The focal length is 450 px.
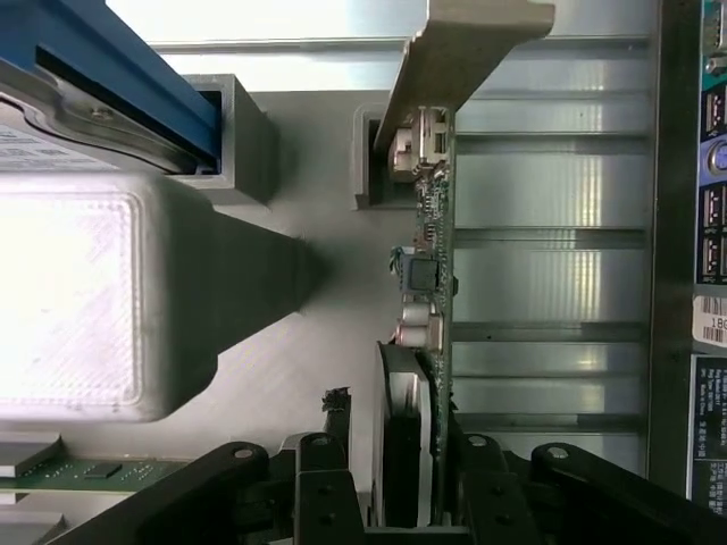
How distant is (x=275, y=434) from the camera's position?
0.628 feet

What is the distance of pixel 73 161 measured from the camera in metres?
0.131

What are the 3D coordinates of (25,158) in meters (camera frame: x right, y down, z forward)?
(-0.097, -0.035, 0.127)

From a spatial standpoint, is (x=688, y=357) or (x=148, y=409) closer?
(x=148, y=409)

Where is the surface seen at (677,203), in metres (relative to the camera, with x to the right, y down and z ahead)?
(0.120, -0.028, 0.168)

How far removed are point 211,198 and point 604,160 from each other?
0.524 ft

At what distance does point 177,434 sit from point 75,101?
148 millimetres

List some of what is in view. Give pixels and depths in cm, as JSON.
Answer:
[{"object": "gpu", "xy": [437, 228], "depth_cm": 11.5}, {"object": "grey tray", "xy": [317, 342], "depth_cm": 18.9}]

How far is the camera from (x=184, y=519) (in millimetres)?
81

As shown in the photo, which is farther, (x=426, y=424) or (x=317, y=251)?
(x=317, y=251)

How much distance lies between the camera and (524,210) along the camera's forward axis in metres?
0.188

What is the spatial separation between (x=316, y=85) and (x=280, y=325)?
0.103m

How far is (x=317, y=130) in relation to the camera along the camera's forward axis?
18.7cm

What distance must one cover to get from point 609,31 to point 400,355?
0.163 m

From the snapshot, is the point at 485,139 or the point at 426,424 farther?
the point at 485,139

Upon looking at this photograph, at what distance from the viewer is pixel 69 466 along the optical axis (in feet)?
0.610

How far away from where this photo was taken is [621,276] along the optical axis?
0.612 ft

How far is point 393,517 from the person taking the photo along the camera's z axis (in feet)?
0.373
